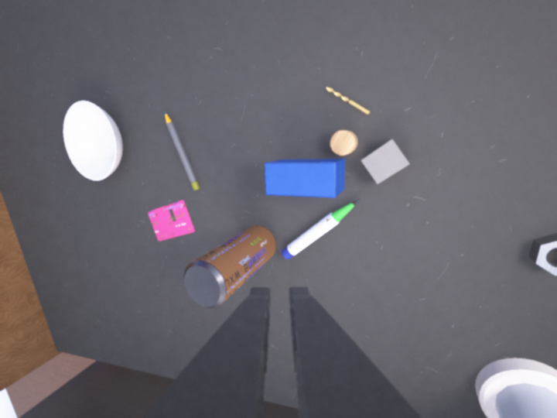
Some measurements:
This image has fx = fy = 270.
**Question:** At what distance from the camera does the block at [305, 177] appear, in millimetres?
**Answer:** About 290 mm

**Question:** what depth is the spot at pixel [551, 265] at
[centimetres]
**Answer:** About 26.1 cm

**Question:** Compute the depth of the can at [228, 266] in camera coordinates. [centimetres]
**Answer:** About 28.4 cm

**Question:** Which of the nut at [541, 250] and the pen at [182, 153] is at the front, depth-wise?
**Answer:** The nut

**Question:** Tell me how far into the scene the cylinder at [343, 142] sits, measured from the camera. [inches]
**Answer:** About 11.8 in

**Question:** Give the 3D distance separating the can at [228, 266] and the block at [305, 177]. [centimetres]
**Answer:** About 12.3 cm

